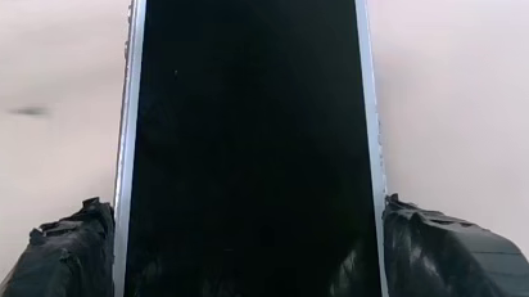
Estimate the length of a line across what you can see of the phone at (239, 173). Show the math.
Physical size ~ 5.6 cm
Edge pixels: (117, 172), (384, 176)
Size in pixels = sqrt((384 - 117)**2 + (176 - 172)**2) = 267 px
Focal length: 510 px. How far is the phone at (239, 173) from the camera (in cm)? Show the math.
Distance = focal length * physical size / size in pixels = 510 * 5.6 / 267 = 10.7 cm
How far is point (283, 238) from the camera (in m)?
0.10
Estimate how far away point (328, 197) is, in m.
0.10
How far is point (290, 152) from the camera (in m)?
0.11
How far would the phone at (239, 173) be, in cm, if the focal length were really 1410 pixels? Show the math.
Distance = focal length * physical size / size in pixels = 1410 * 5.6 / 267 = 29.6 cm
